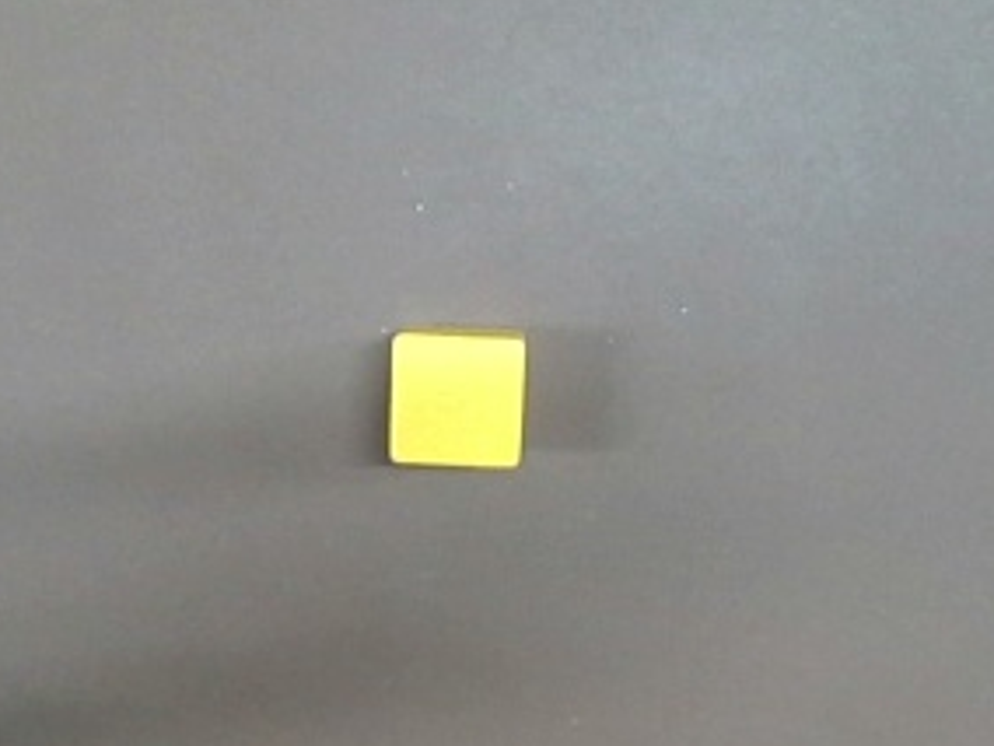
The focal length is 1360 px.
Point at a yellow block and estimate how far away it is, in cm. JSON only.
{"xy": [453, 380], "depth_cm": 51.8}
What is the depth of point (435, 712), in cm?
59.5
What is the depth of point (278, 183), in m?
0.544
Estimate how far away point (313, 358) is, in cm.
56.0
